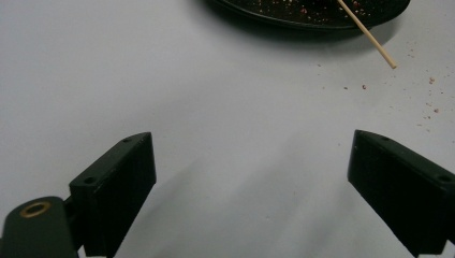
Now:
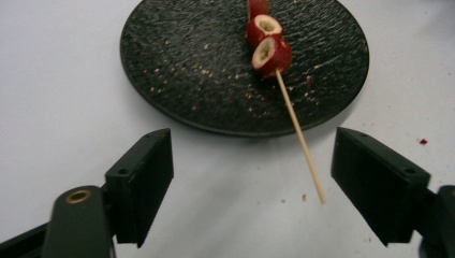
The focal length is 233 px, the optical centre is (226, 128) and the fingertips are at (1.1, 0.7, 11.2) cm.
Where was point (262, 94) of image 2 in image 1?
[316, 11]
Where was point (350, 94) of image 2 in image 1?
[399, 7]
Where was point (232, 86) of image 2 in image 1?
[288, 5]
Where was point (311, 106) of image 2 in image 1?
[363, 17]
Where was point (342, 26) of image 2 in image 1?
out of view
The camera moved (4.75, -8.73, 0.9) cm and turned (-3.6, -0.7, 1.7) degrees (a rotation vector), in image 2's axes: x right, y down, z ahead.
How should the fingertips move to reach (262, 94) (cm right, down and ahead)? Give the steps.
Match in image 1: (316, 11)
Lens distortion: small
Corrected for the turn = (316, 11) rotated by (3.6, 0.7, -1.7) degrees = (319, -11)
Shift in y = -11 - 94 = -105 px
Pixels from centre = -11 - 128 = -139 px
Depth = (focal length · move down - pixels from centre · move ahead) / shift = (233 · (-8.73) - (-139) · 0.9) / (-105) = (-2034.09 - (-125.1)) / (-105) = -1908.99 / (-105) = 18.2 cm
Right of the camera = (x - centre x) · depth / focal length = (262 - 226) · 18.2 / 233 = 2.8 cm
Down from the camera = (y - centre y) · depth / focal length = (94 - 128) · 18.2 / 233 = -2.7 cm
Offset = (right, down, depth) - fingertips = (2.8, -2.7, 18.2) - (1.1, 0.7, 11.2) = (1.7, -3.4, 7.0) cm
Between the fingers? no
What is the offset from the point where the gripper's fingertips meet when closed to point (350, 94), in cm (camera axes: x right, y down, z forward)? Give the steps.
Match in image 1: (399, 7)
Lens distortion: small
Corrected for the turn = (399, 7) rotated by (3.6, 0.7, -1.7) degrees = (406, -19)
Shift in y = -19 - 94 = -113 px
Pixels from centre = -19 - 128 = -147 px
Depth = (focal length · move down - pixels from centre · move ahead) / shift = (233 · (-8.73) - (-147) · 0.9) / (-113) = (-2034.09 - (-132.3)) / (-113) = -1901.79 / (-113) = 16.8 cm
Right of the camera = (x - centre x) · depth / focal length = (350 - 226) · 16.8 / 233 = 8.9 cm
Down from the camera = (y - centre y) · depth / focal length = (94 - 128) · 16.8 / 233 = -2.5 cm
Offset = (right, down, depth) - fingertips = (8.9, -2.5, 16.8) - (1.1, 0.7, 11.2) = (7.8, -3.2, 5.6) cm
Between the fingers? no
